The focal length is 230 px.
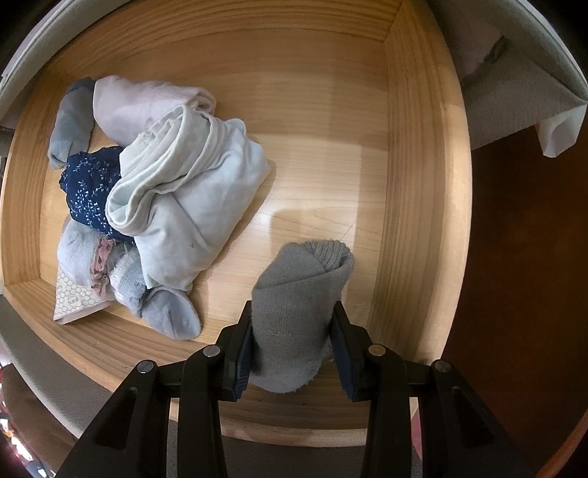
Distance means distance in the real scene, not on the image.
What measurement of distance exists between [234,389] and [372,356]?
0.165 feet

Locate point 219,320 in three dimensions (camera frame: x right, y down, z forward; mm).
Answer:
(-65, 70, 181)

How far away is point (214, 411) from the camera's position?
0.05 metres

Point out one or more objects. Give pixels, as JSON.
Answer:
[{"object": "pale mint folded garment", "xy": [191, 198]}, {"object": "open pale wooden drawer", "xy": [416, 154]}]

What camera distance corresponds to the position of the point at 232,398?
62 millimetres

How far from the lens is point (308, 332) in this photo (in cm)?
9.5

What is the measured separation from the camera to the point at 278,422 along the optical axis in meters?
0.10

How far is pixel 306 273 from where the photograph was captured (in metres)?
0.10

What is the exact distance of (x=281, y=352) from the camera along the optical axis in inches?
3.66

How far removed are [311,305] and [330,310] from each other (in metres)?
0.01

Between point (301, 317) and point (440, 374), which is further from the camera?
point (301, 317)

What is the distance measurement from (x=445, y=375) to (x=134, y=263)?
20.3cm

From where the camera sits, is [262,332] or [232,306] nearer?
[262,332]

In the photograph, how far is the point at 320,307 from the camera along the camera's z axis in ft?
0.31

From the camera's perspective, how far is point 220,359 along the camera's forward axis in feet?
0.24

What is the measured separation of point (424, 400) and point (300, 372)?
2.40 inches

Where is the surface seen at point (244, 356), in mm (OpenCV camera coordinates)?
(-19, 46, 80)
